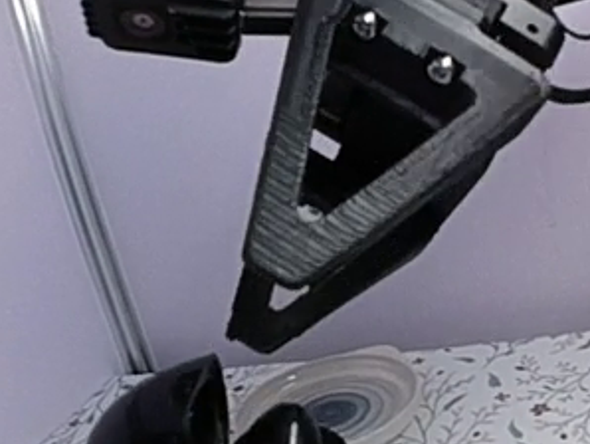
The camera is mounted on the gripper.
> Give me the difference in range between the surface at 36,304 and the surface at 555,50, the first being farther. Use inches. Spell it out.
twenty-four inches
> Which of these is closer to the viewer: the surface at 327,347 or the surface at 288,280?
the surface at 288,280
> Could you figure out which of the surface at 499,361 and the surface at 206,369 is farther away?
the surface at 499,361
